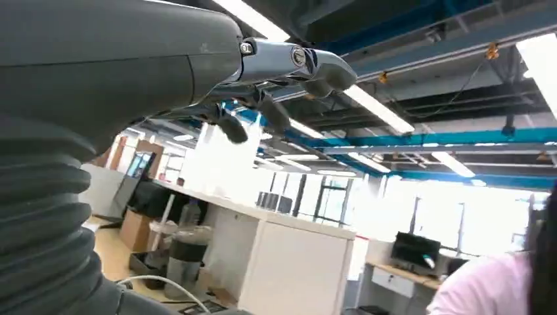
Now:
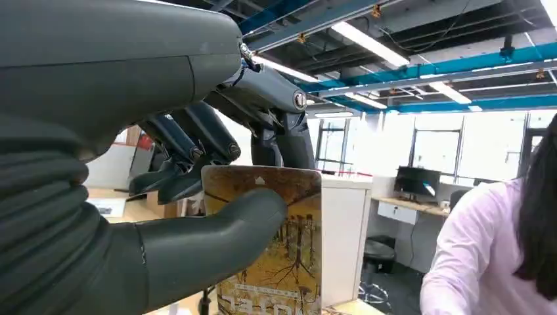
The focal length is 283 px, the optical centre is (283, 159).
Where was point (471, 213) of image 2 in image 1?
[470, 283]
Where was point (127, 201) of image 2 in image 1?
[101, 228]
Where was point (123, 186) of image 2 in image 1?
[105, 212]
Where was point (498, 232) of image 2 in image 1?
[501, 312]
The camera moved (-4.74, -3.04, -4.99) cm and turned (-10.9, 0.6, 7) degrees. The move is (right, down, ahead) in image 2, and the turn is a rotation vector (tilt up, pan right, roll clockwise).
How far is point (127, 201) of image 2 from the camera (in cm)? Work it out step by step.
Same point in image 1: (101, 228)
Lens distortion: small
With the camera's turn undone = (101, 228) rotated by (10.9, -0.6, -7) degrees = (109, 194)
Disparity in x = 109 - 127 = -18 px
Pixels from centre = 109 - 283 = -174 px
Depth = (focal length · move right - pixels from centre · move ahead) / disparity = (283 · (-4.74) - (-174) · (-4.99)) / (-18) = (-1341.42 - 868.26) / (-18) = -2209.68 / (-18) = 122.8 cm
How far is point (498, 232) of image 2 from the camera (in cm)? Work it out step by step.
Same point in image 1: (501, 312)
Lens distortion: small
With the camera's turn undone = (501, 312) rotated by (10.9, -0.6, -7) degrees = (494, 223)
Disparity in y = 223 - 232 = -9 px, too small to triangulate
Depth by eye ≈ 59.1 cm
